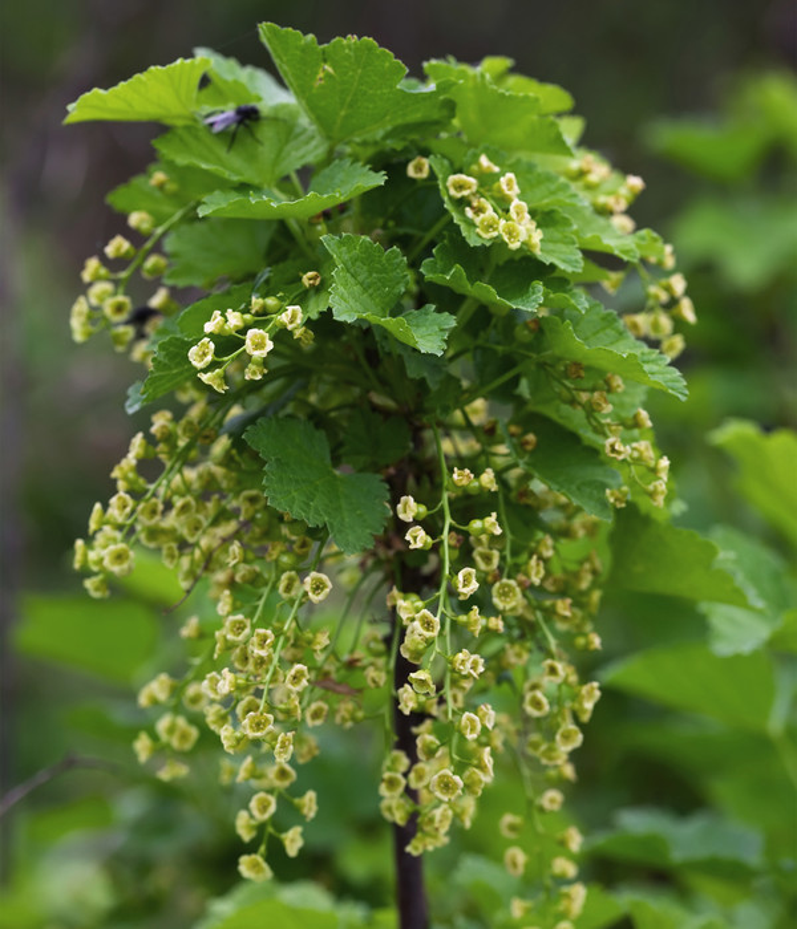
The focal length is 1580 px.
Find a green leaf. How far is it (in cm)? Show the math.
Position in the image: (303, 206)
Edge pixels: (199, 214), (384, 177)
Apparent span = sqrt((384 - 199)**2 + (214 - 177)**2) = 189 px
Physical span ~ 2.6 cm
Distance from the camera = focal length * physical span / apparent span = 1580 * 2.6 / 189 = 21.7 cm
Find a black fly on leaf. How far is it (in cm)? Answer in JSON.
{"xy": [234, 121], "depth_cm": 23.1}
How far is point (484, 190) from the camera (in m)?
0.228
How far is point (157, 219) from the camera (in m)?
0.251
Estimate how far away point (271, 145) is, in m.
0.236
